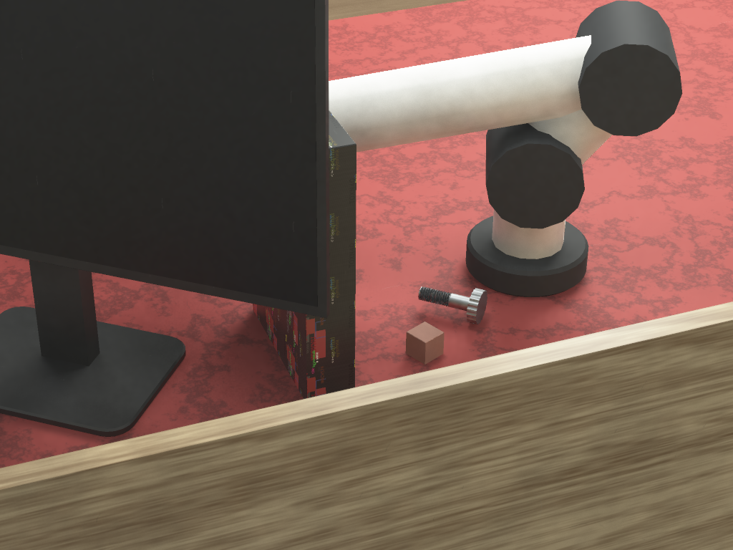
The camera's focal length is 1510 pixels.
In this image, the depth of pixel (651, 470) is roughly 1.12 metres.
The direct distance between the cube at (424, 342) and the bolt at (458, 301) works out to 0.09 metres.
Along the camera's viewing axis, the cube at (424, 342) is 1.58 metres out.
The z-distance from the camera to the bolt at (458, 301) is 1.65 metres.
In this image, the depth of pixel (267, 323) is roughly 1.62 metres.
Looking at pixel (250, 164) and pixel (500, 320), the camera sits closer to pixel (250, 164).
